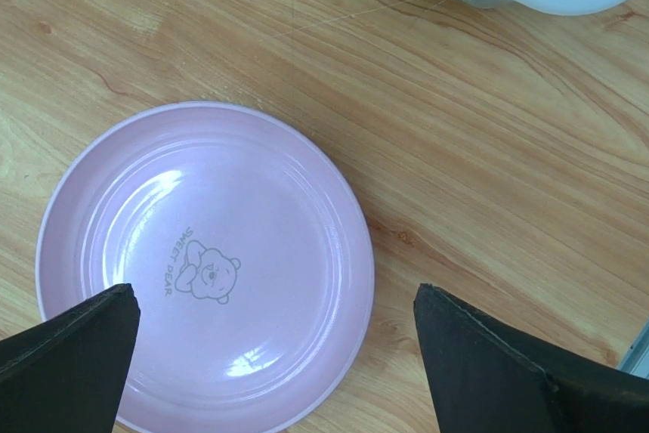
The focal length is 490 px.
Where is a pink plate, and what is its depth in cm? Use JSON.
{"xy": [203, 211], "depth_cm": 29.8}
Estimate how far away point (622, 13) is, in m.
0.28
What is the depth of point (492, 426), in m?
0.10
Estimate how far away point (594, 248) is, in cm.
28.4
